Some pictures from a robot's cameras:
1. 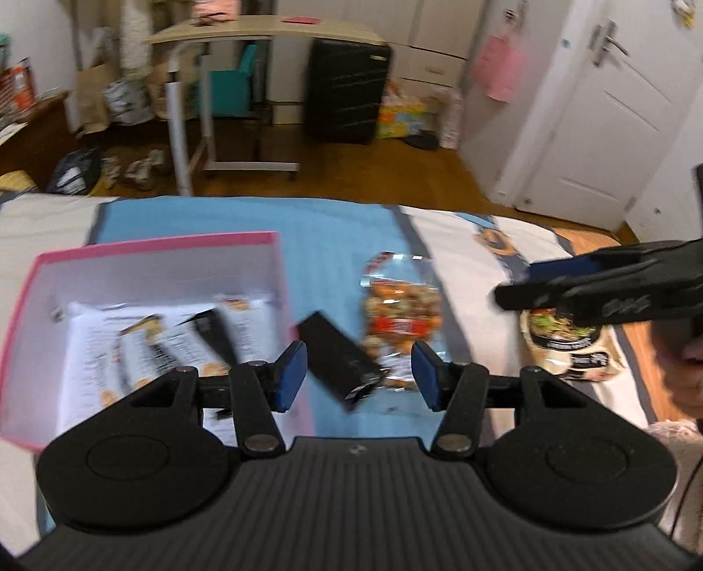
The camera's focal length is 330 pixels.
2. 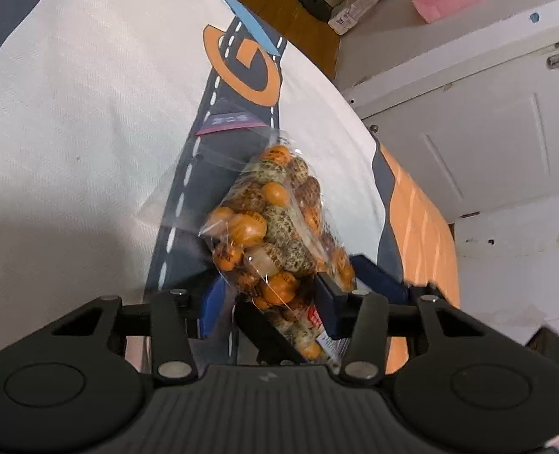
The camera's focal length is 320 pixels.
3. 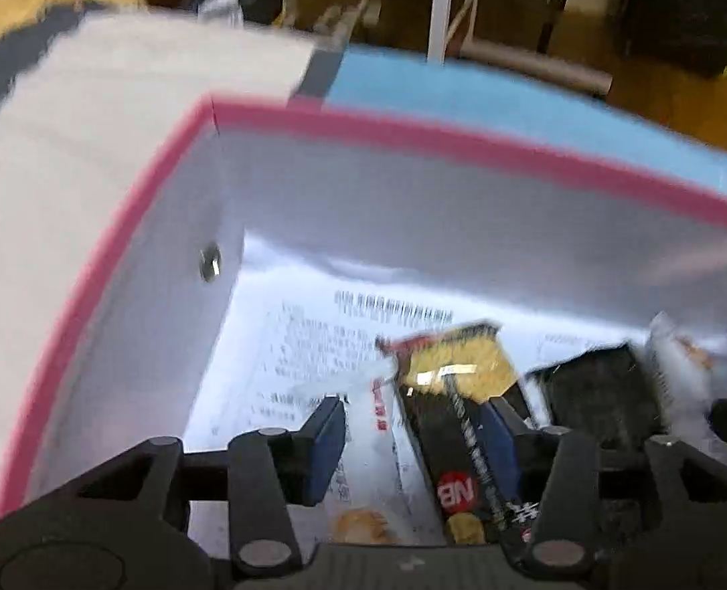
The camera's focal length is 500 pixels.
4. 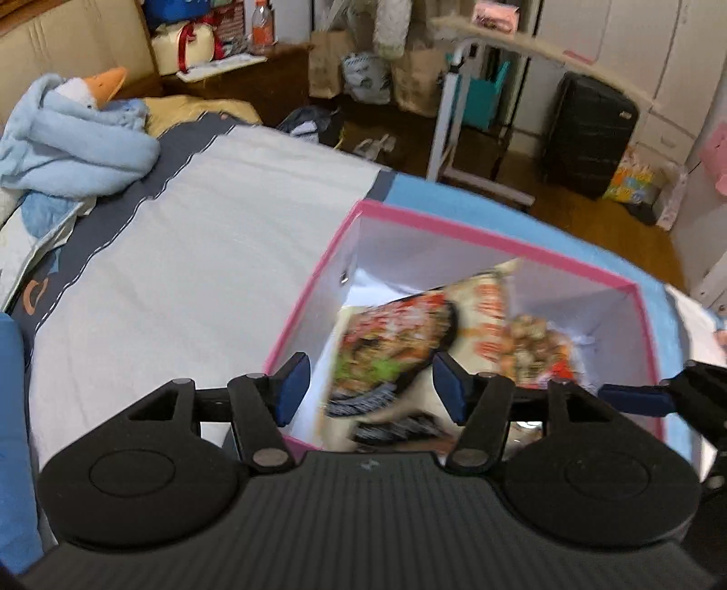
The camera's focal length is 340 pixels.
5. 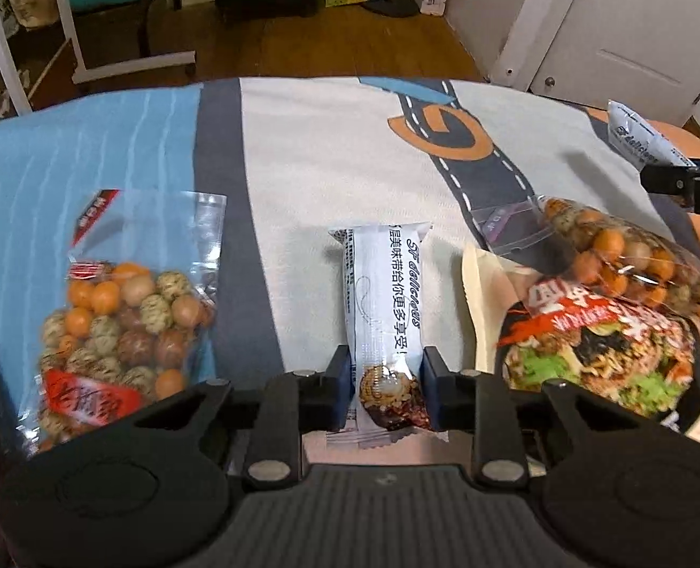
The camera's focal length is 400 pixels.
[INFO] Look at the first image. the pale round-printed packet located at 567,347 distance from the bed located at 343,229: 14 inches
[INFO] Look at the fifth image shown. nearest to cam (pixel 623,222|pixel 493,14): Pixel 623,222
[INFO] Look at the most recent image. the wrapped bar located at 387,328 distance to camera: 6 inches
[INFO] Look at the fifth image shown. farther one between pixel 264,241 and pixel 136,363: Pixel 264,241
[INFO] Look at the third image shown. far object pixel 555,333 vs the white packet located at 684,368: Pixel 555,333
